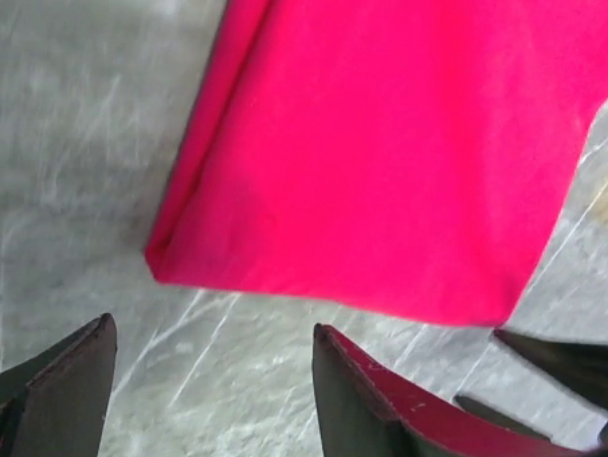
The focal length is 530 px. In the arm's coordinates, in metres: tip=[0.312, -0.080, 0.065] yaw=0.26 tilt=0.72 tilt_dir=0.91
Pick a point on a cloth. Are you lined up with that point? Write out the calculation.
Cloth: pixel (401, 98)
Going straight down, the gripper lands at: (130, 261)
Offset right in the picture ≈ 0.119 m
Offset up in the picture ≈ 0.049 m
Picture right, in the arm's axes = (cos(yaw), sin(yaw)) = (cos(0.26), sin(0.26)) = (0.966, 0.257)
Picture up, in the arm's axes = (-sin(yaw), cos(yaw)) = (-0.257, 0.966)
Move = offset right × picture right + offset up × picture up = 0.119 × (0.966, 0.257) + 0.049 × (-0.257, 0.966) = (0.102, 0.078) m
Target = tip + move = (0.312, -0.080) + (0.102, 0.078) = (0.414, -0.002) m
Distance to move = √(0.102² + 0.078²) = 0.128 m
Lined up (within 0.02 m)? 0.128 ≥ 0.02, so no
